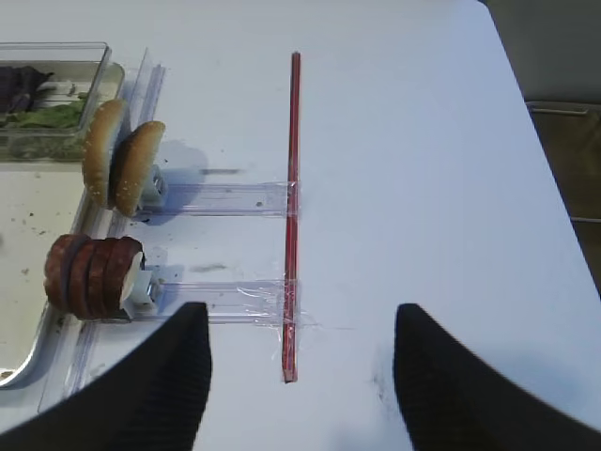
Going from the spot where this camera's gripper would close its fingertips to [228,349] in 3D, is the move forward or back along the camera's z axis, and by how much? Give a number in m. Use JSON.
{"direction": "forward", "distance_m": 0.255}

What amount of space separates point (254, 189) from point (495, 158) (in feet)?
0.836

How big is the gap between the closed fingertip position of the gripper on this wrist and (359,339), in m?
0.273

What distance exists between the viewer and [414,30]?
1.985 feet

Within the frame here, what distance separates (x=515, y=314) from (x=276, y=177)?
0.253 meters

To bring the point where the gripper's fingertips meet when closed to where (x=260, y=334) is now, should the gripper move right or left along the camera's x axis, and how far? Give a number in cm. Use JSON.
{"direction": "left", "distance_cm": 3.5}

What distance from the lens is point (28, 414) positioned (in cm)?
34.7

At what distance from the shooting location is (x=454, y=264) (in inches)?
16.37

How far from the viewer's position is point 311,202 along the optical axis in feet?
1.488

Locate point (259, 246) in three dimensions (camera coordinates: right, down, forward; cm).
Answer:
(-4.0, 3.3, 42.6)

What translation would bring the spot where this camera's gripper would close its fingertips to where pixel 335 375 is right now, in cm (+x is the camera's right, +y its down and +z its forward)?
(2.6, 9.6, 24.3)

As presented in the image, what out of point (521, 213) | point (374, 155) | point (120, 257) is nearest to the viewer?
point (120, 257)

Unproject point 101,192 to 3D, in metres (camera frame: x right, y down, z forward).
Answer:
(-0.163, -0.016, 0.373)

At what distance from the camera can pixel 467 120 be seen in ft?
1.690

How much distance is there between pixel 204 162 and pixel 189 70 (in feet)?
0.483

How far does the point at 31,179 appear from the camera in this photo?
1.527ft

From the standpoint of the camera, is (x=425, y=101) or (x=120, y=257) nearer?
(x=120, y=257)

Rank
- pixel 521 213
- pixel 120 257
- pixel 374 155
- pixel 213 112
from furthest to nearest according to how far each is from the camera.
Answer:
pixel 213 112
pixel 374 155
pixel 521 213
pixel 120 257

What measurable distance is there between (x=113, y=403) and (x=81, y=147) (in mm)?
438

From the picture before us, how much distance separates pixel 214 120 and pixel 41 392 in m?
0.306

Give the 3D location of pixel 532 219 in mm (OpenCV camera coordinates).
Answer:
(220, 8, 442)

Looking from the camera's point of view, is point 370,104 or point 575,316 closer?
point 575,316

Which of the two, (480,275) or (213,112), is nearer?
(480,275)

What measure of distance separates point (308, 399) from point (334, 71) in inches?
14.88

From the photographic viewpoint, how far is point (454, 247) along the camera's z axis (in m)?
0.425

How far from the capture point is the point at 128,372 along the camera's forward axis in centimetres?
8.4

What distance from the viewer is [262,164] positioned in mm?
480
